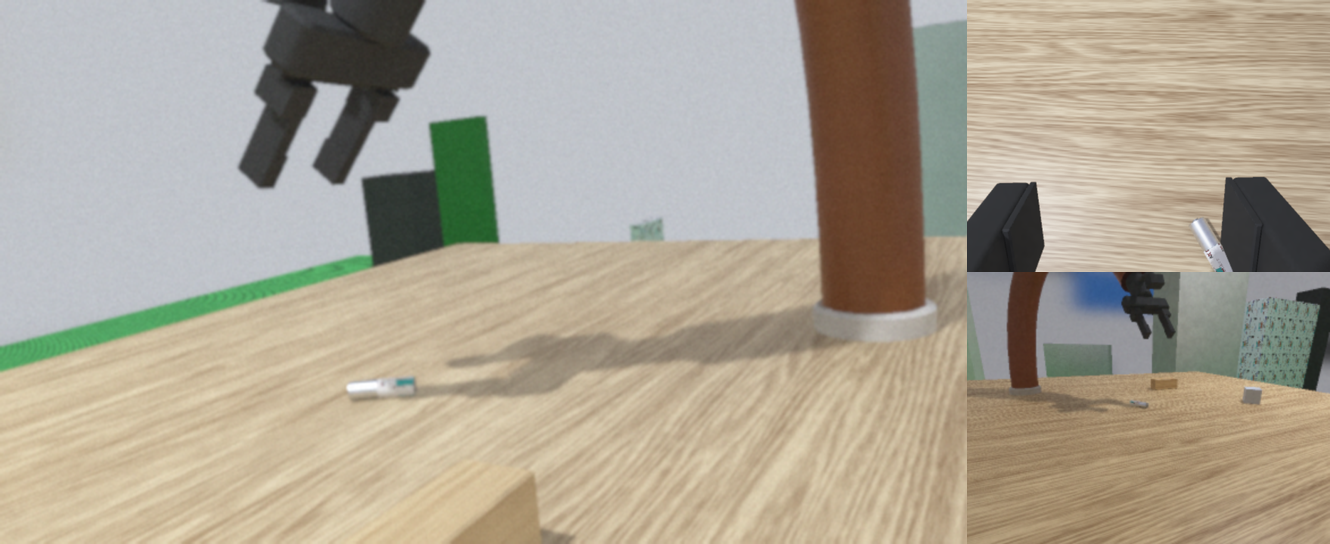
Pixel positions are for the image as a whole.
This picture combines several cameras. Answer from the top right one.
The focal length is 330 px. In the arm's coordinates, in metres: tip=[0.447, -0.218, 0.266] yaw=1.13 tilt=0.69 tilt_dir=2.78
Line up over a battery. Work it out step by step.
Battery: at (1209, 245)
Spot straight below the gripper: (1145, 239)
Error right in the picture ≈ 0.049 m
Error up in the picture ≈ -0.006 m
Picture right, in the arm's axes = (cos(yaw), sin(yaw)) = (cos(1.13), sin(1.13)) = (0.427, 0.904)
Picture up, in the arm's axes = (-sin(yaw), cos(yaw)) = (-0.904, 0.427)
Move = error right · picture right + error up · picture up = 0.049 · (0.427, 0.904) + (-0.006) · (-0.904, 0.427) = (0.026, 0.042) m
Goal = tip + move = (0.447, -0.218) + (0.026, 0.042) = (0.473, -0.176) m
Length of the move = √(0.026² + 0.042²) = 0.049 m
Lined up before the move (within 0.02 m)? 0.049 ≥ 0.02, so no
